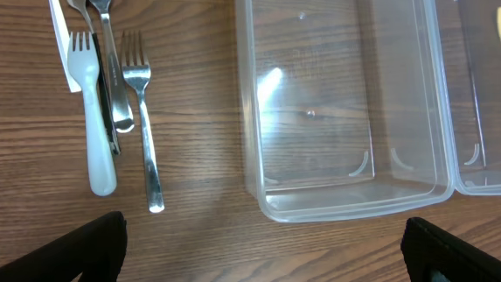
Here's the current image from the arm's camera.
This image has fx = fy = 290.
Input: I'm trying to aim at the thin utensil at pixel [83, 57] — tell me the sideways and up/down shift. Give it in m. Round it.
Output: Move 0.17 metres to the left and 0.01 metres up to align with the thin utensil at pixel [83, 57].
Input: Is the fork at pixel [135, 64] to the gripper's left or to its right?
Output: I'd say left.
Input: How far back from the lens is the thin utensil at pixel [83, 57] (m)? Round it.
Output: 0.26 metres.
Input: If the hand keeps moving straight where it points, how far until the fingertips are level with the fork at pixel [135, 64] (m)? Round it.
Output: Roughly 0.21 metres ahead of the tips.
